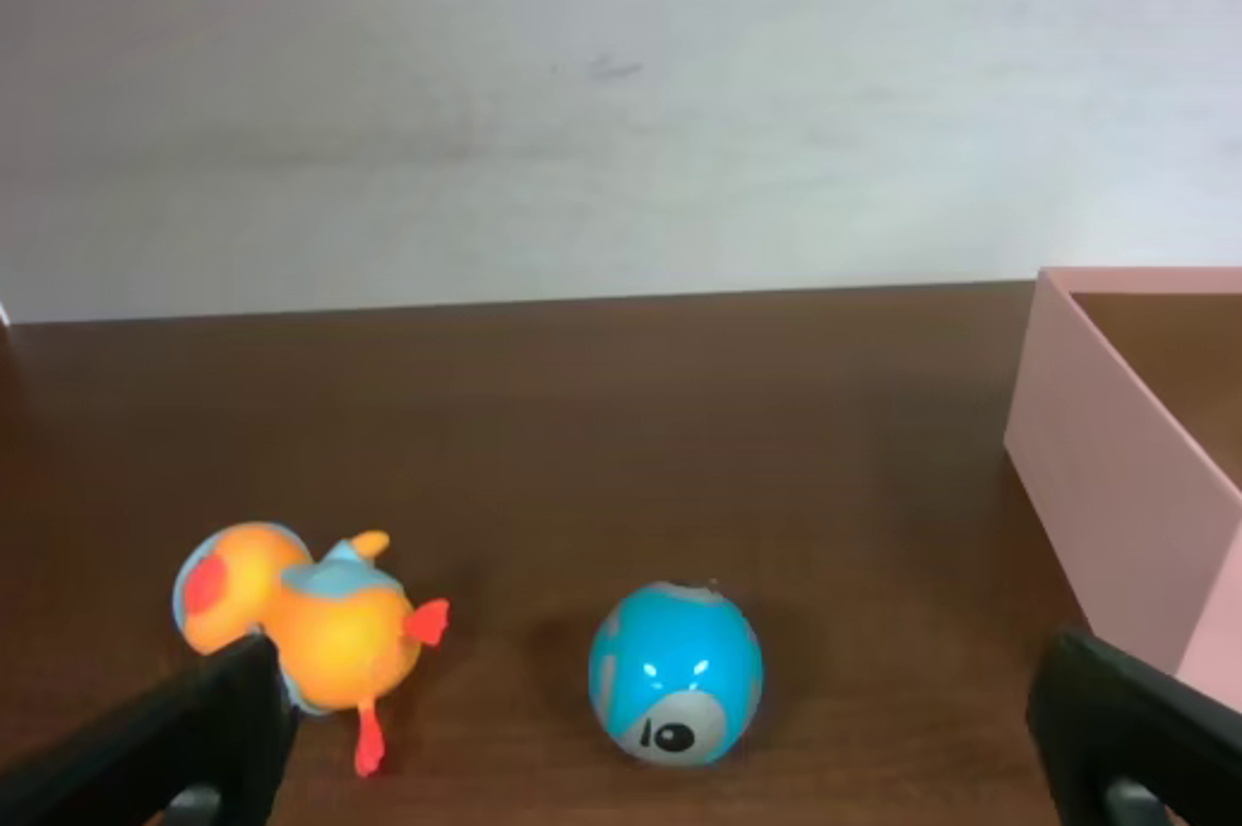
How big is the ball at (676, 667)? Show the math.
Real size ≈ 5.6 cm
Edge pixels: (676, 584), (676, 764)
Apparent size = 764 - 584 = 180 px
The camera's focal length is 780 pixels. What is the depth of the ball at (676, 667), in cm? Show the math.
Depth = focal length · real size / apparent size = 780 · 5.6 / 180 = 24.3 cm
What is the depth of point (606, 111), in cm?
55.2
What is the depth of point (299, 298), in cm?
62.4
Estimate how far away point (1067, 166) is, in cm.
57.3
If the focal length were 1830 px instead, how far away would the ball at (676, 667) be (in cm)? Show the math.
Depth = focal length · real size / apparent size = 1830 · 5.6 / 180 = 56.9 cm
